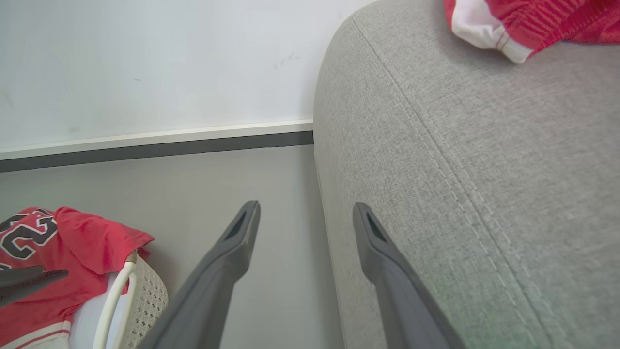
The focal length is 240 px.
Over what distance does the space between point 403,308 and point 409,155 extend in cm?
9.6

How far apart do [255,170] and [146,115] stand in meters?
0.258

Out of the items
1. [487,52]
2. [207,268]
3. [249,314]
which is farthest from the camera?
[249,314]

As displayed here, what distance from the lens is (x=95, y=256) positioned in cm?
28.6

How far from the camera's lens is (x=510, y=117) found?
0.112m

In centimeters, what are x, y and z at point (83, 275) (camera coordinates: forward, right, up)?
(30.0, -30.3, -11.0)

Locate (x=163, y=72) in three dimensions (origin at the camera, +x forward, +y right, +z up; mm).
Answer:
(436, -276, 229)

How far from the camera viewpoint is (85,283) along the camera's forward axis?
30.4cm

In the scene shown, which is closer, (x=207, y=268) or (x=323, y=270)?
(x=207, y=268)

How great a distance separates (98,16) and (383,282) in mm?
557

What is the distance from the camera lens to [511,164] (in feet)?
0.329

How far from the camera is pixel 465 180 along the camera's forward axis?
0.353 ft

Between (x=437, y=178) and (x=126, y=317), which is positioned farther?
(x=126, y=317)

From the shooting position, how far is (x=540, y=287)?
0.077 metres

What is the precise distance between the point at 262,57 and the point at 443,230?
0.450 m

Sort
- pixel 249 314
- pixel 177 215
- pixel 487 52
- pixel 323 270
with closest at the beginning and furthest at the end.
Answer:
pixel 487 52 → pixel 249 314 → pixel 323 270 → pixel 177 215

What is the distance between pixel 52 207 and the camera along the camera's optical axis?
475mm

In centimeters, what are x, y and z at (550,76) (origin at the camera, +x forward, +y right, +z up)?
(11.7, 13.0, 6.3)

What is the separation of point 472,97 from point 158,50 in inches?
19.57

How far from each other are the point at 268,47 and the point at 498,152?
433mm

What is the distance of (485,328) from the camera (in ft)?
0.274

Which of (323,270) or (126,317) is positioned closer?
(126,317)

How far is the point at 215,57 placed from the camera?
0.426m
